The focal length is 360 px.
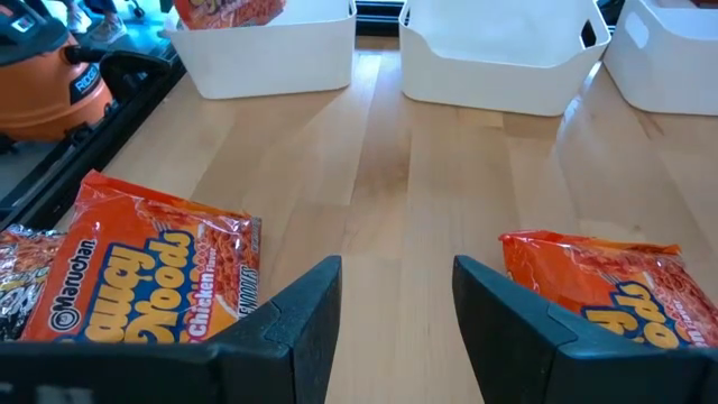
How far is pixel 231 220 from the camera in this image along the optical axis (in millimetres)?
253

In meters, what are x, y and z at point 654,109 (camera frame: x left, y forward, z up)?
(-0.312, 0.384, 0.103)

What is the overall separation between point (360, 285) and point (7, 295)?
0.215 metres

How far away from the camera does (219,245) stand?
231 millimetres

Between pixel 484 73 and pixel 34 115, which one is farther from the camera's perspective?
pixel 34 115

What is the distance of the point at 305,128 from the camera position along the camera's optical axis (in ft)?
1.237

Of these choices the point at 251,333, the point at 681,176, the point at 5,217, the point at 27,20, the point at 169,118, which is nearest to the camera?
the point at 251,333

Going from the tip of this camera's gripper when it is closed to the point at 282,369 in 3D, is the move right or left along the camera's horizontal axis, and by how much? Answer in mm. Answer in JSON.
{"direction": "left", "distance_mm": 22}

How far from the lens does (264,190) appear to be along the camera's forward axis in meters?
0.322

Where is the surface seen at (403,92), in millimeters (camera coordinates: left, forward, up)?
(-47, 416, 130)

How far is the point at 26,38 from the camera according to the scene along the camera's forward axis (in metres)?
1.363

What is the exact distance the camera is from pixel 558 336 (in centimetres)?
6.1

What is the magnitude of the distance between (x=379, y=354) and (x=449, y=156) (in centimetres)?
19.7

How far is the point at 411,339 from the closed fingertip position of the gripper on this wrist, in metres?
0.144

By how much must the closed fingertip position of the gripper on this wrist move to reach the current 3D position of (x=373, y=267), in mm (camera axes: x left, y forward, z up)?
(2, 160, -27)

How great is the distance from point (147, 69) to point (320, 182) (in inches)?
10.21

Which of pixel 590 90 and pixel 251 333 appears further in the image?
pixel 590 90

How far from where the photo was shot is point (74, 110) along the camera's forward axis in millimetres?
1521

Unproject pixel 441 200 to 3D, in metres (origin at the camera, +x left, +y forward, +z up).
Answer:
(-0.068, 0.312, 0.005)

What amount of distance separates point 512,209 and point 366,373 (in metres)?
0.179

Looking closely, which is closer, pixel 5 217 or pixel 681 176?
pixel 5 217

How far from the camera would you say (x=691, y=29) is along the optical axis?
0.421m

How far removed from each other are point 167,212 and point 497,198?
25.4cm

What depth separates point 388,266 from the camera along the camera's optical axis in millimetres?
270

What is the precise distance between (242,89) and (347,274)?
25.8cm

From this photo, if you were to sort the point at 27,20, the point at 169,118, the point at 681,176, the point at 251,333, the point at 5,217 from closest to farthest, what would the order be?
the point at 251,333 < the point at 5,217 < the point at 681,176 < the point at 169,118 < the point at 27,20

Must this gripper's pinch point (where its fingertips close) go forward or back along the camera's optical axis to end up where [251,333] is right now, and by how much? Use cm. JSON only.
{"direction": "back", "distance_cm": 4.9}
